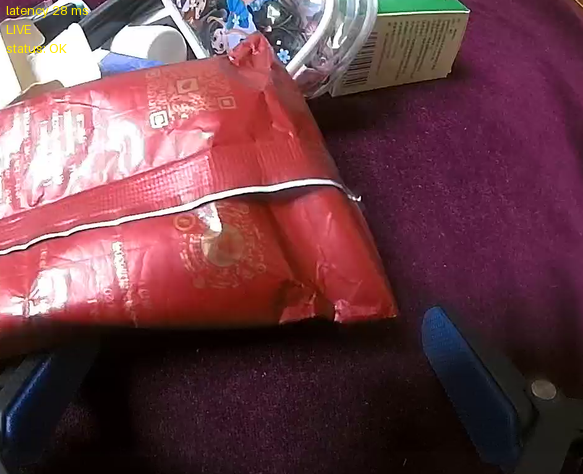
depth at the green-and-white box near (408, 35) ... 5.6 in.
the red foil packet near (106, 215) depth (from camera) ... 3.2 in.
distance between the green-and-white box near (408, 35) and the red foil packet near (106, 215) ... 5.5 in.
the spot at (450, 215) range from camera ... 5.4 in.
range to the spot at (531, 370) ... 4.3 in.
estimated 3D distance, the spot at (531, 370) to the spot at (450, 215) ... 2.6 in.
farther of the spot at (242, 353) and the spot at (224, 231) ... The spot at (242, 353).
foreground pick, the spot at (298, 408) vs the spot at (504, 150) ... The spot at (298, 408).
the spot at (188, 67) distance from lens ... 4.0 in.
